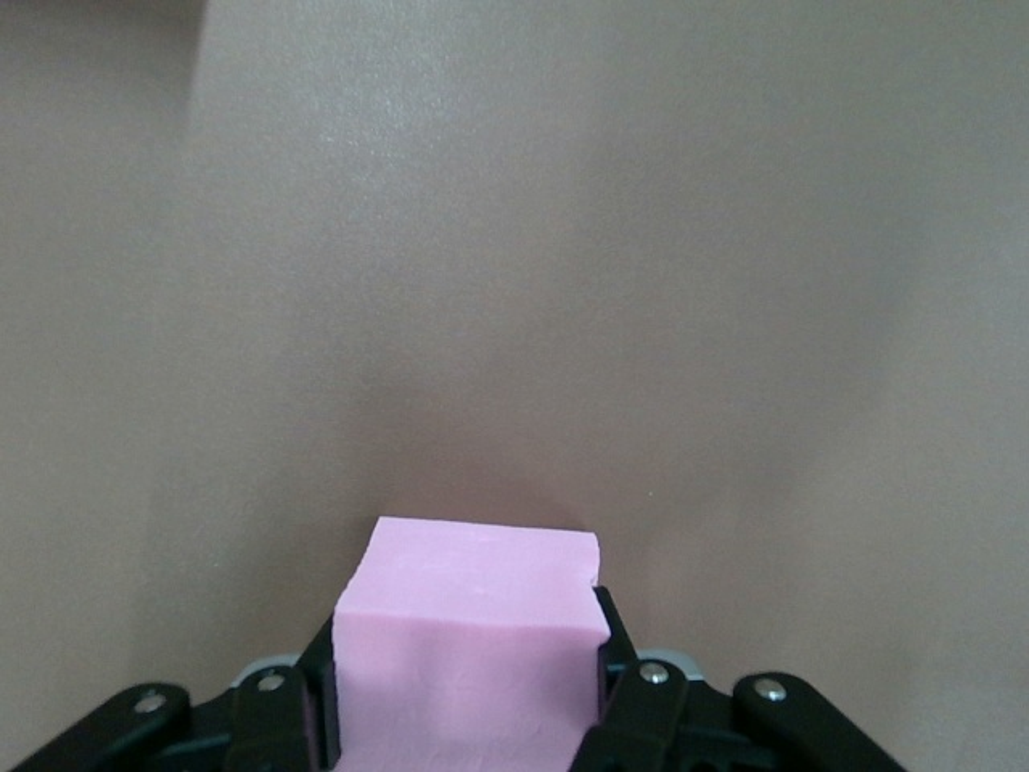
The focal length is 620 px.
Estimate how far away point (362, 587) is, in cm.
13.4
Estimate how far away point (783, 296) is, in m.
0.18
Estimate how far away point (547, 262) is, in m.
0.17
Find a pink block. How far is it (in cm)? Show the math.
Pixel: (470, 628)
Opposite edges: (335, 644), (600, 644)
Size in the image = 600 − 335 = 265 px
Physical size ≈ 5.3 cm
Depth = focal length × physical size ÷ size in the image = 620 × 5.3 ÷ 265 = 12.4 cm
